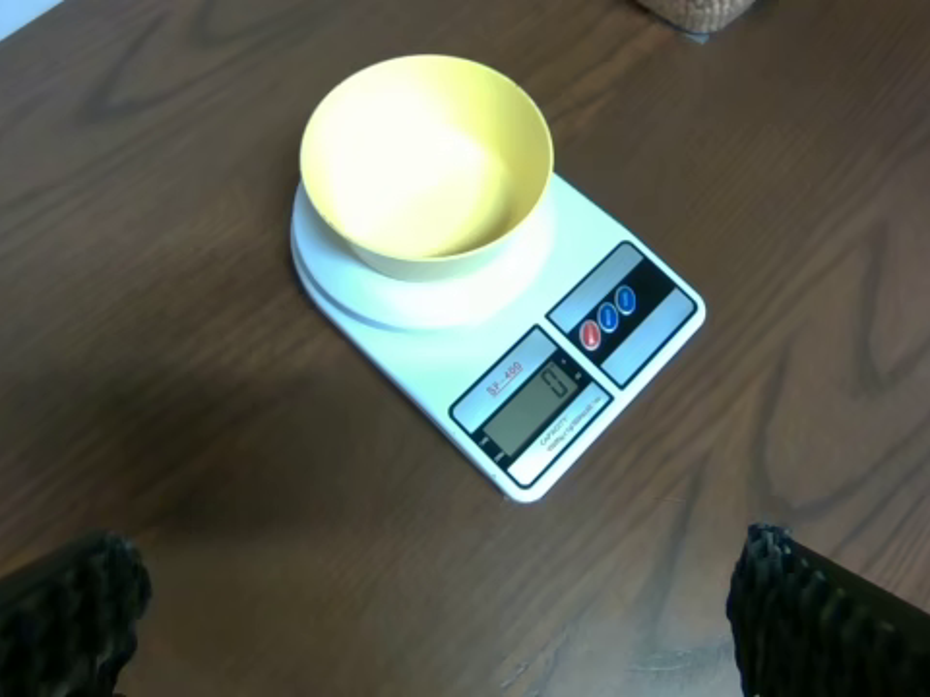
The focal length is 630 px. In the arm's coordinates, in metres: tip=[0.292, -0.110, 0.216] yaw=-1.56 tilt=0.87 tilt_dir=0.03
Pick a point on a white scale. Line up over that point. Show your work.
White scale: at (522, 347)
Where the gripper would land: (452, 608)
Gap right in the picture ≈ 0.035 m
Gap up in the picture ≈ 0.125 m
Picture right, in the arm's axes = (cos(yaw), sin(yaw)) = (cos(-1.56), sin(-1.56)) = (0.011, -1.000)
Picture up, in the arm's axes = (-sin(yaw), cos(yaw)) = (1.000, 0.011)
Move = gap right × picture right + gap up × picture up = 0.035 × (0.011, -1.000) + 0.125 × (1.000, 0.011) = (0.125, -0.034) m
Target = tip + move = (0.292, -0.110) + (0.125, -0.034) = (0.417, -0.144) m
Distance to move = √(0.125² + (-0.034)²) = 0.130 m
Already lined up (within 0.02 m)? 0.130 ≥ 0.02, so no
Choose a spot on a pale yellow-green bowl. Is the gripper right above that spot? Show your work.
Pale yellow-green bowl: at (427, 148)
Where the gripper would land: (452, 608)
Gap right in the picture ≈ -0.015 m
Gap up in the picture ≈ 0.226 m
Picture right, in the arm's axes = (cos(yaw), sin(yaw)) = (cos(-1.56), sin(-1.56)) = (0.011, -1.000)
Picture up, in the arm's axes = (-sin(yaw), cos(yaw)) = (1.000, 0.011)
Move = gap right × picture right + gap up × picture up = -0.015 × (0.011, -1.000) + 0.226 × (1.000, 0.011) = (0.226, 0.017) m
Target = tip + move = (0.292, -0.110) + (0.226, 0.017) = (0.518, -0.093) m
Distance to move = √(0.226² + 0.017²) = 0.227 m
Lined up (within 0.02 m)? 0.227 ≥ 0.02, so no
